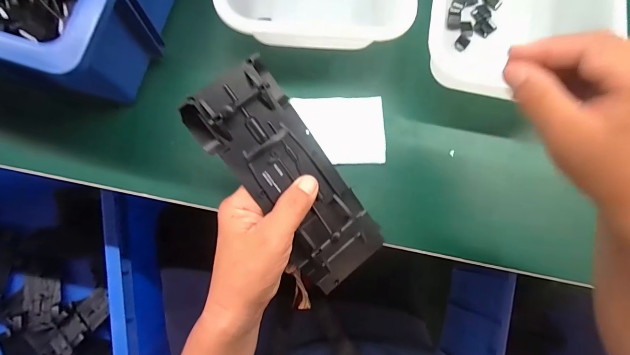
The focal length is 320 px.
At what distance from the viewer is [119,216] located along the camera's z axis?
48.3 centimetres

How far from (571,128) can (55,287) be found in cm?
89.5

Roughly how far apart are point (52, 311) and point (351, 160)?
2.396 ft

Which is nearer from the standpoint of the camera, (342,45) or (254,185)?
(254,185)

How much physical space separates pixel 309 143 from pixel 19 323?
2.548ft

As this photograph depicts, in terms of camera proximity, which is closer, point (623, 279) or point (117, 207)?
point (623, 279)

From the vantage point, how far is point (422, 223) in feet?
1.10

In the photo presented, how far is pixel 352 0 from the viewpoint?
359 mm

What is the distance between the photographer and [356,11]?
358mm

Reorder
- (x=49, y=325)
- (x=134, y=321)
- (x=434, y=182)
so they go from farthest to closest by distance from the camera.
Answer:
(x=49, y=325), (x=134, y=321), (x=434, y=182)

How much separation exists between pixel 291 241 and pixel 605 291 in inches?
9.89

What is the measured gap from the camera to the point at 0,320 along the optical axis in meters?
0.70

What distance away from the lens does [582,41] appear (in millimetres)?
184

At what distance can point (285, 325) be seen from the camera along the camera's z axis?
1.457ft

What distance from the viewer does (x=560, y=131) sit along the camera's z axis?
0.621ft

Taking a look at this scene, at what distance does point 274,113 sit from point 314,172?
57mm

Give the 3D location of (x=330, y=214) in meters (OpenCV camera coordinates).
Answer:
(0.013, 0.031, 0.269)

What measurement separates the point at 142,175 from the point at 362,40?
0.73m

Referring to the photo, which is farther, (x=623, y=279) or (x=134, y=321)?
(x=134, y=321)

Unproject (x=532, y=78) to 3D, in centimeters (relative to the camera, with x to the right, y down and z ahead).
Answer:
(13.6, -6.2, 20.1)

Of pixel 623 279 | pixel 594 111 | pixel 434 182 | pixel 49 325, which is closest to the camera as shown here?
pixel 594 111

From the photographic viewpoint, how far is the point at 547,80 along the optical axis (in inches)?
7.73

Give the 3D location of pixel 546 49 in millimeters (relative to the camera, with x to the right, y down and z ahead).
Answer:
(141, -78, 196)
